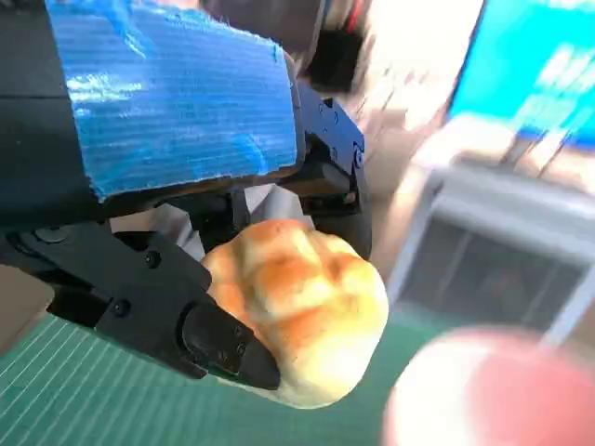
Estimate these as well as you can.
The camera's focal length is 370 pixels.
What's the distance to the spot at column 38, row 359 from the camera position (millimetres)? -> About 258 mm.
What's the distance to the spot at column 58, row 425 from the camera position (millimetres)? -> About 220 mm.
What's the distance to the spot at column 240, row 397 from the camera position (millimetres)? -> About 267 mm.
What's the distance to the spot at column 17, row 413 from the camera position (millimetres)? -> About 221 mm.
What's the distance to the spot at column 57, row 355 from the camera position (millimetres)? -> About 263 mm.
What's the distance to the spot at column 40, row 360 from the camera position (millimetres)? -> About 257 mm.
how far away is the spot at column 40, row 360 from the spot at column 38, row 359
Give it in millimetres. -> About 3 mm.
